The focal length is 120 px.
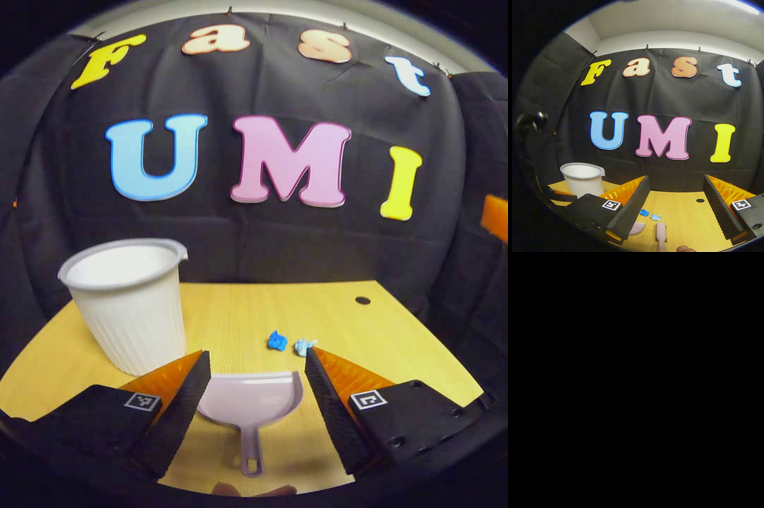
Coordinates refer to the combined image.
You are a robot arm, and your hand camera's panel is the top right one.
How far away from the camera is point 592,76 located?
0.89m

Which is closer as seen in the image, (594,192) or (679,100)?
(594,192)

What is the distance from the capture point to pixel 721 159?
1.854ft

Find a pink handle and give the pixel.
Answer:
(660,234)

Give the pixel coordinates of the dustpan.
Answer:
[637, 227]

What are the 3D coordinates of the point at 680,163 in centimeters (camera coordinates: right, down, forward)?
(25.6, 27.9, 64.2)

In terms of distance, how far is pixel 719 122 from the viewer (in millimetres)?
606

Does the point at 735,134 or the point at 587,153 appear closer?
the point at 735,134

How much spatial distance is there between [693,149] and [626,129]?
0.47m

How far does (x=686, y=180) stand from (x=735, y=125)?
581 mm

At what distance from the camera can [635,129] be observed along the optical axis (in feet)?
2.44

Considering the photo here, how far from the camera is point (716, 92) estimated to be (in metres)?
0.65

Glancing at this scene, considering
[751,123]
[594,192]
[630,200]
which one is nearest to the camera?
[630,200]

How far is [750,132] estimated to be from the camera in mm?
519

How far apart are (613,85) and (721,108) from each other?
84.2 centimetres

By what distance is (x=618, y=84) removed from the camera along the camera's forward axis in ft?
2.74

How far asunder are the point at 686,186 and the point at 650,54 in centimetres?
129.1

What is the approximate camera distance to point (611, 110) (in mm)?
802

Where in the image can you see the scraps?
(644,212)

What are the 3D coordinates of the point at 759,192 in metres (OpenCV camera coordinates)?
(0.866, 0.627, 0.318)

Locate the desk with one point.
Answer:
(690,217)
